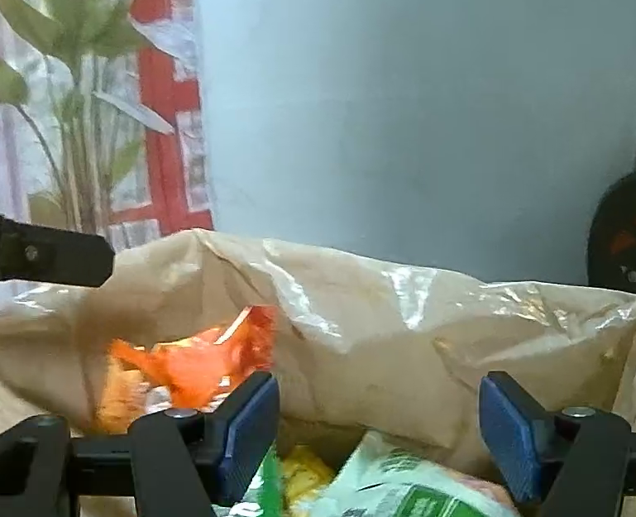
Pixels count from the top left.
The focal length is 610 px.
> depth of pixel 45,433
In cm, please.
Close to 8.5cm.
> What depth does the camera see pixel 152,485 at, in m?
Estimated at 0.074m.
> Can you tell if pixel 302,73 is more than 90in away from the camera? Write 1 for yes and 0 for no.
0
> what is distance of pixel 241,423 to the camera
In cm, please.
I'd estimate 10.3cm.
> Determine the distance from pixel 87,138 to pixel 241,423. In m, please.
Around 0.706m.
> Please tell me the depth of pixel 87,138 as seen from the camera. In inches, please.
I'd say 28.6in.
